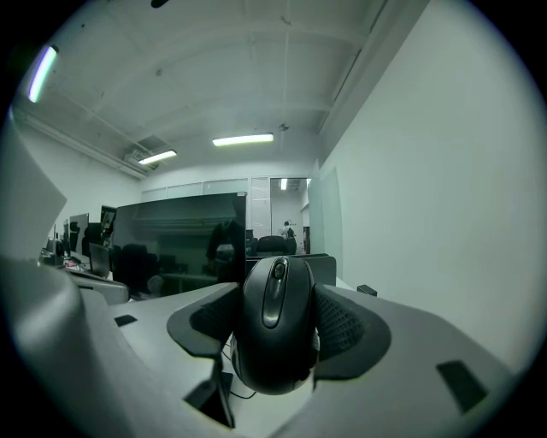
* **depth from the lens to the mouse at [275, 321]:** 8 centimetres.
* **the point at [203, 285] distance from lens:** 31 centimetres.
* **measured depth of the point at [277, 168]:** 332 centimetres.
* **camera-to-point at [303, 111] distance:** 269 centimetres.
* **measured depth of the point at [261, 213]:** 321 centimetres.
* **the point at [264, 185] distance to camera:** 327 centimetres.
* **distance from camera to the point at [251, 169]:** 329 centimetres.
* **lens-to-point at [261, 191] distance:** 326 centimetres.
